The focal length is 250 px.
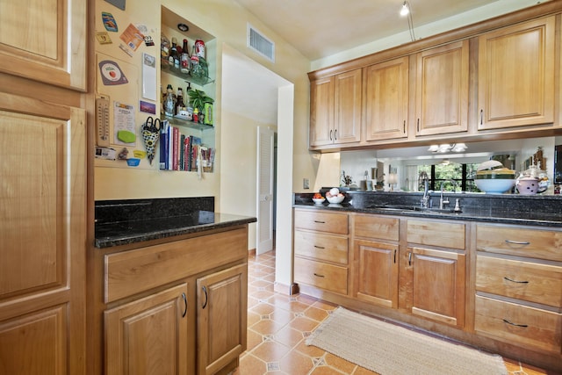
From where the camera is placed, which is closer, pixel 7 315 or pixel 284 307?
pixel 7 315

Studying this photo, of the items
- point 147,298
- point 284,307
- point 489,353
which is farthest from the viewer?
point 284,307

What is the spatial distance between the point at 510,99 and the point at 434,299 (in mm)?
1584

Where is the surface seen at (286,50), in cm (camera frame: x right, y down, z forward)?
(6, -140, 261)

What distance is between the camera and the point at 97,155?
1294mm

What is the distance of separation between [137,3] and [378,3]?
69.3 inches

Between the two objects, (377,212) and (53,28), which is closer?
(53,28)

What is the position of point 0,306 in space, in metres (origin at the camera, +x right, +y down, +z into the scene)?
(-0.80, 0.34, 0.73)

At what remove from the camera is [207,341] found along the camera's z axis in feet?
4.27

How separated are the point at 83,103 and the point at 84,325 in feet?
2.58

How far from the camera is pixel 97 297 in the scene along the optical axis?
94 centimetres

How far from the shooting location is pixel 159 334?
3.62ft

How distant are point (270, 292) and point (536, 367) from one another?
205 centimetres

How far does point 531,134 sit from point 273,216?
3.65 metres

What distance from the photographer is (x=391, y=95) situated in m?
2.36

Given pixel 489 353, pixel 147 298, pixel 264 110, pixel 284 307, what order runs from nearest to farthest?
pixel 147 298 < pixel 489 353 < pixel 284 307 < pixel 264 110

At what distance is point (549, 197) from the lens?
190 cm

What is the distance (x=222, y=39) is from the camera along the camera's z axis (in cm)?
188

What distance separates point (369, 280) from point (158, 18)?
2444 millimetres

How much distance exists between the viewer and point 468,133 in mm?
2035

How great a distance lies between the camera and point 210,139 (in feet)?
6.04

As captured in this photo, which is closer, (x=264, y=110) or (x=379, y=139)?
(x=379, y=139)

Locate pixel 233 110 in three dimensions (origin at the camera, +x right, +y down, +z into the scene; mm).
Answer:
(-701, -1132, 3734)
